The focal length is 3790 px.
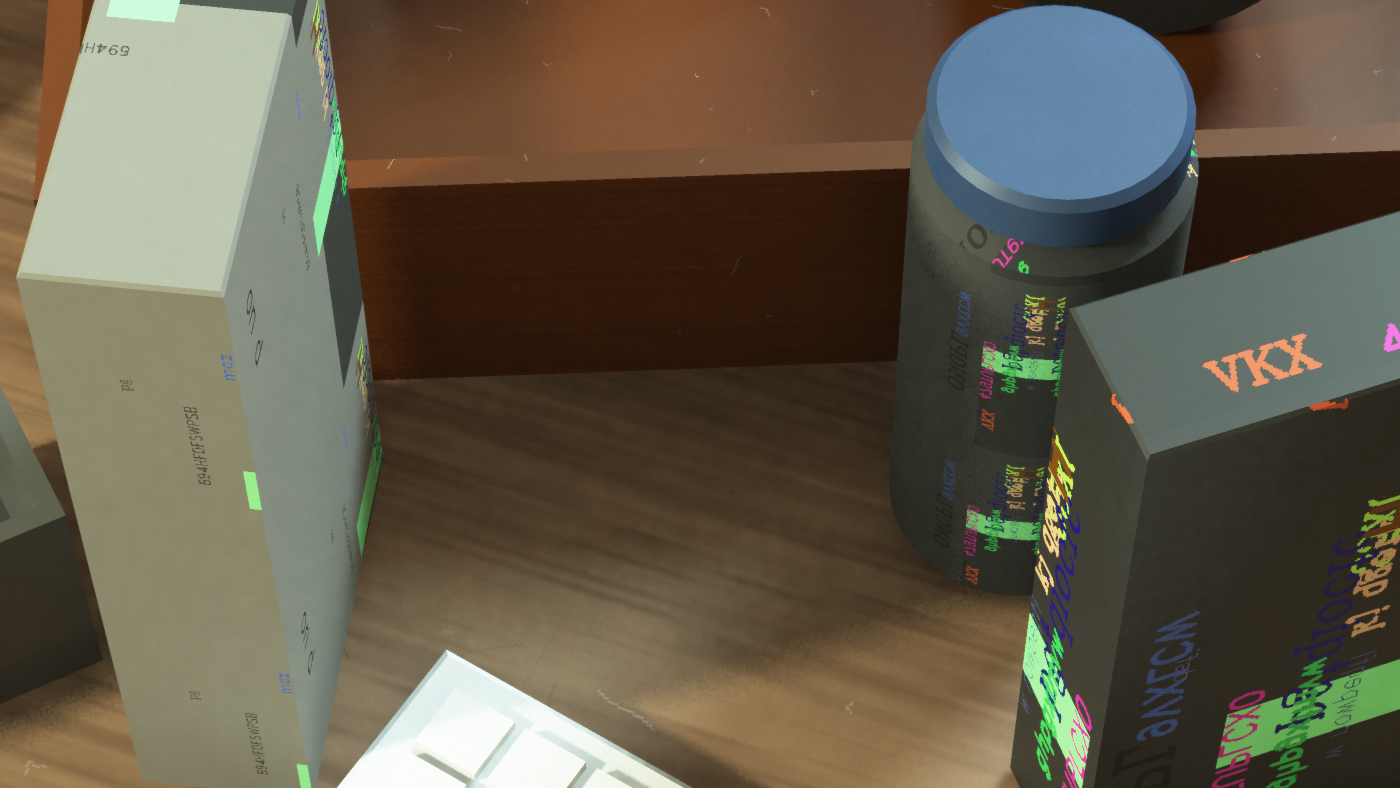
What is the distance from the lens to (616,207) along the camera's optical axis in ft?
2.839

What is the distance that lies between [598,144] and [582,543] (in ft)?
0.387

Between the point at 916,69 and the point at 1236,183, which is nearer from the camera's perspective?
the point at 1236,183

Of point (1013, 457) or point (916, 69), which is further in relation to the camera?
point (916, 69)

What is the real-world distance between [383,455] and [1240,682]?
0.231 metres

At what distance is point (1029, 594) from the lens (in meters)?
0.873

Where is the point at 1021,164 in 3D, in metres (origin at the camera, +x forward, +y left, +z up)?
(0.765, -0.065, 0.046)

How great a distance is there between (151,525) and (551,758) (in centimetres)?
12.0

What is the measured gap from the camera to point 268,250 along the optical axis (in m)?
0.734

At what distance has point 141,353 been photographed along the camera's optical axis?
2.340 feet

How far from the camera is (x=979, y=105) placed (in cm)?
77.4

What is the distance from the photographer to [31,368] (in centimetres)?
91.9

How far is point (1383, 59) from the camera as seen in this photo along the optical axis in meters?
0.970

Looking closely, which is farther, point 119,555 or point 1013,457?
point 1013,457

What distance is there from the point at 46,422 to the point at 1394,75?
13.80 inches

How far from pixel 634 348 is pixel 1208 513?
0.748 feet

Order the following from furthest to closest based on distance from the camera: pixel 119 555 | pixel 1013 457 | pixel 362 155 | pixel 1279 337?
pixel 362 155 → pixel 1013 457 → pixel 119 555 → pixel 1279 337

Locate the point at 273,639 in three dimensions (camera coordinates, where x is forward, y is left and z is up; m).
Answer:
(0.794, 0.089, -0.051)

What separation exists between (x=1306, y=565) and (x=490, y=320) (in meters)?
0.234

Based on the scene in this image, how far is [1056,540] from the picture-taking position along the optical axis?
764 millimetres

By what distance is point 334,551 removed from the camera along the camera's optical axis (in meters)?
0.846

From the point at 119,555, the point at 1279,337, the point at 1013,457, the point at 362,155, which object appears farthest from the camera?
the point at 362,155

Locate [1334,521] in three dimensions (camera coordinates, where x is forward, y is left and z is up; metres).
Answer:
(0.735, -0.123, -0.025)
